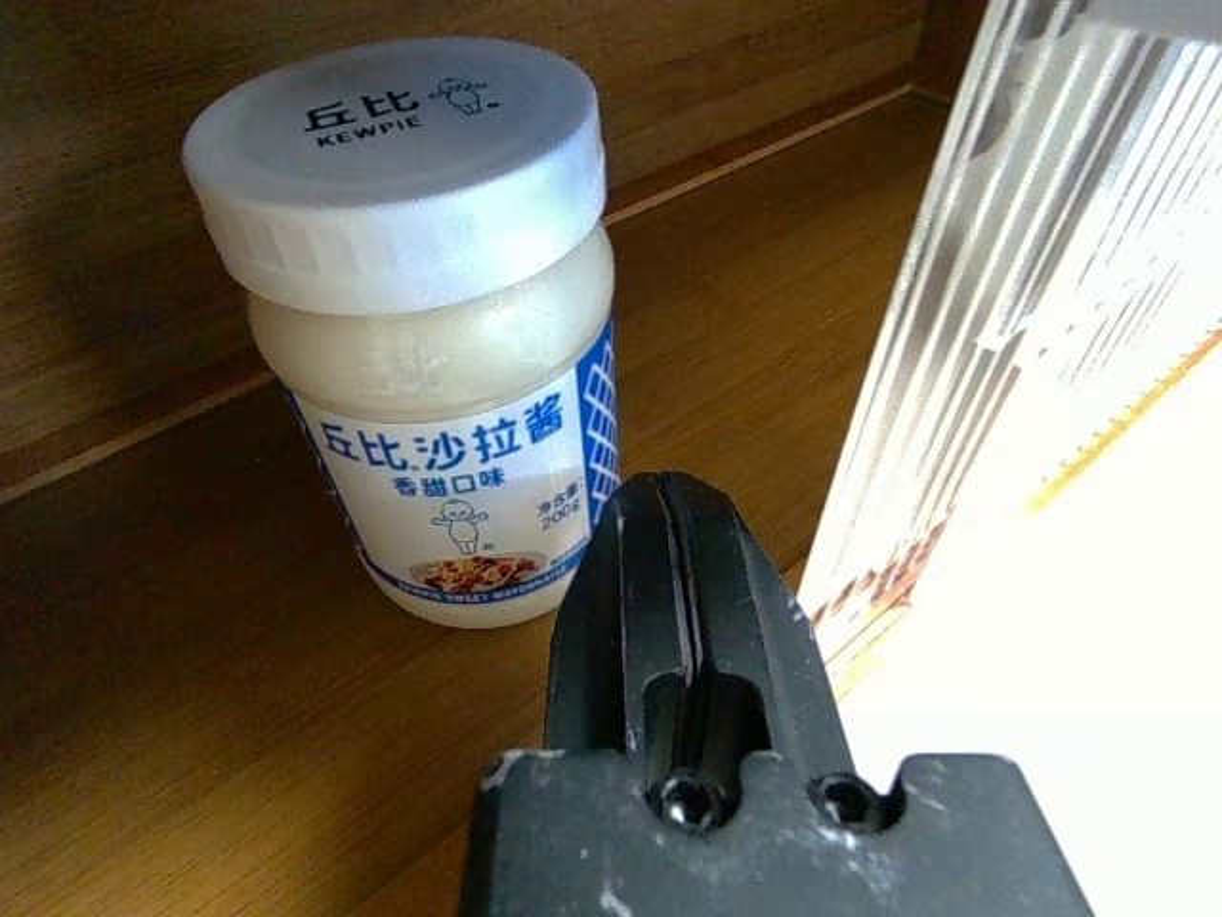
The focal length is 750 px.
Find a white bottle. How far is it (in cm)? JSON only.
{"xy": [405, 191], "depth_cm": 9.0}
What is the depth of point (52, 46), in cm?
14.6
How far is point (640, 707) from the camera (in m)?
0.068
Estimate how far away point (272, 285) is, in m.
0.097
